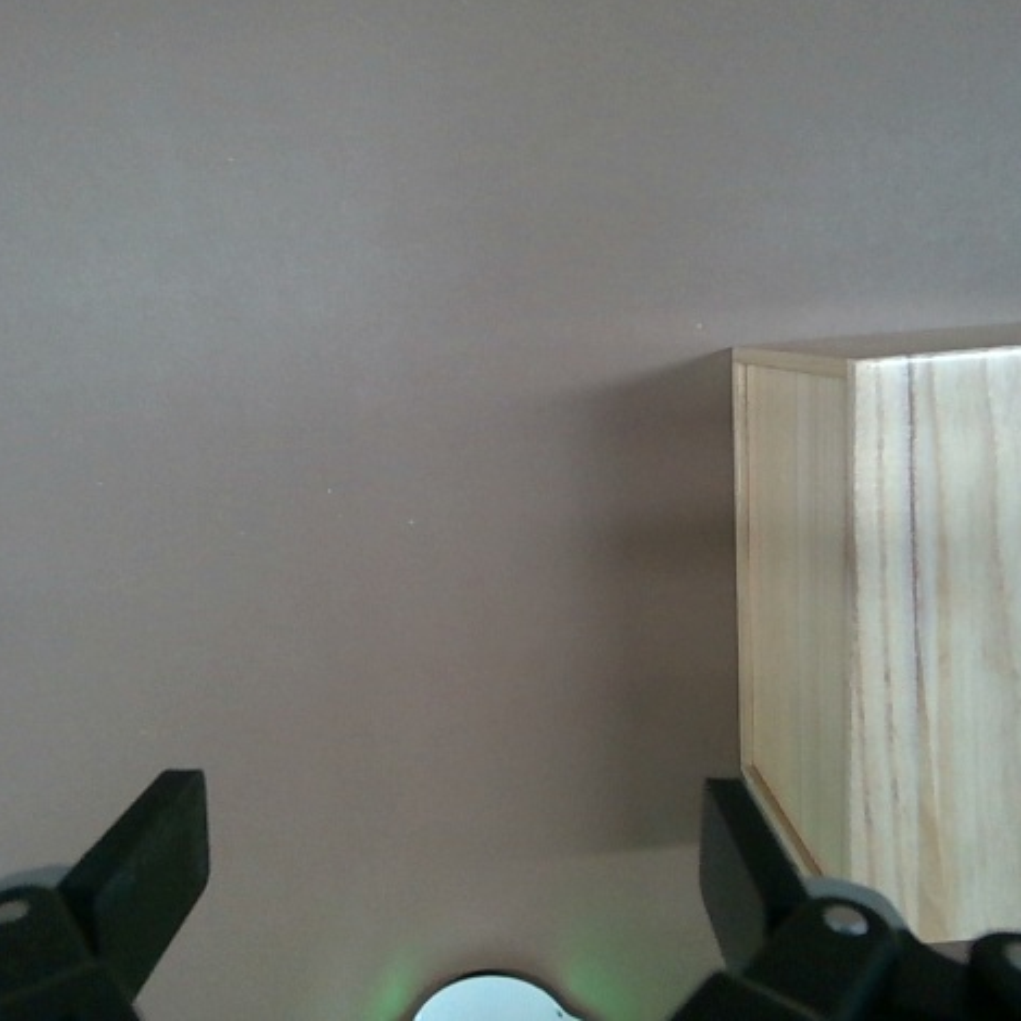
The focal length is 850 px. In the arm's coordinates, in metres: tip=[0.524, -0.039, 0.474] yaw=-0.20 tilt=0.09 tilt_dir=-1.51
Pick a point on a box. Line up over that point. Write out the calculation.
Box: pixel (967, 500)
Going straight down, the gripper lands at: (480, 481)
Gap right in the image: about 0.253 m
Gap up in the image: about 0.014 m, ignoring height (the point only appears below the landing spot because of the viewpoint)
Image right, in the arm's axes = (cos(yaw), sin(yaw)) = (cos(-0.20), sin(-0.20)) = (0.980, -0.199)
Image up, in the arm's axes = (-sin(yaw), cos(yaw)) = (0.199, 0.980)
Move = gap right * image right + gap up * image up = 0.253 * (0.980, -0.199) + 0.014 * (0.199, 0.980) = (0.251, -0.037) m
Goal = tip + move = (0.524, -0.039) + (0.251, -0.037) = (0.775, -0.076) m
Distance to move = sqrt(0.251^2 + (-0.037)^2) = 0.254 m
Lined up already (within 0.02 m)? 0.254 >= 0.02, so no
